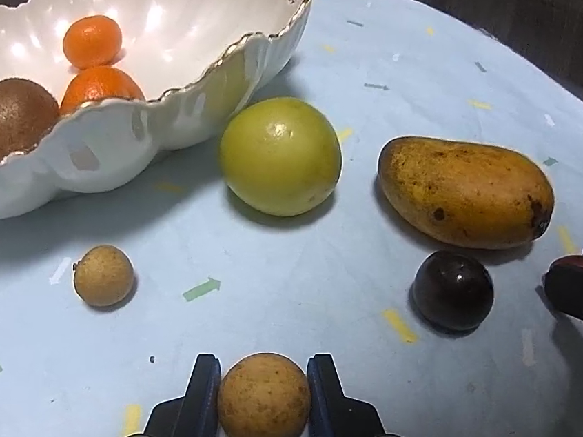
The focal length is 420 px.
If the photo were rotated 90 degrees clockwise, would the kiwi appear above or below the green apple?
Answer:
Above
Going by the picture, should the mango be shifted left or right to make it less off-centre?
Answer:
Left
Within the frame, could more equal-width items be lined up side by side to the left of the mango than to its right?
Answer:
Yes
If a divider is placed between the green apple and the kiwi, on which side of it in the image does the kiwi end up, right or left?
Answer:
Left
If this image were a map with north pointing down, which of the kiwi or the dark plum would lie further north?
Answer:
The dark plum
